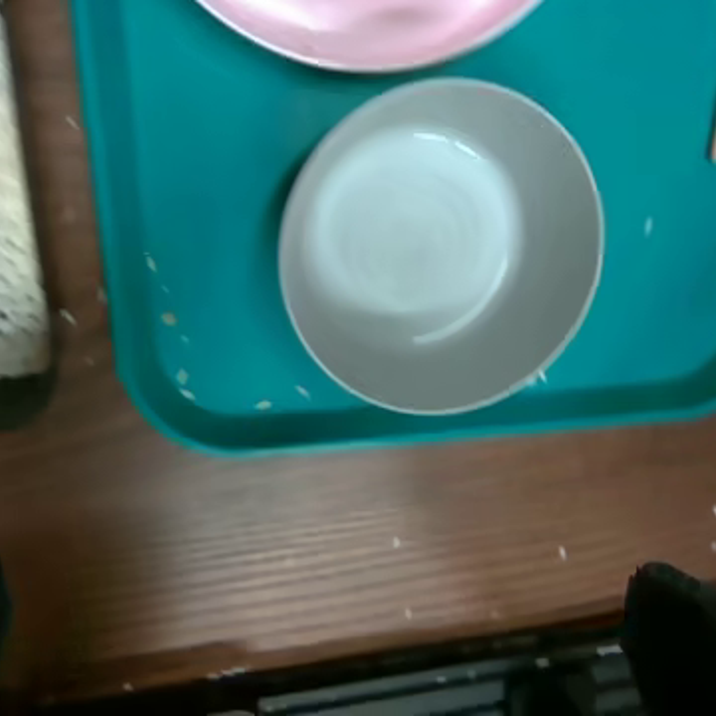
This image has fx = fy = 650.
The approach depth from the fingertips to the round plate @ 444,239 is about 19.9 cm.
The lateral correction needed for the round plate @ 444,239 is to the right.
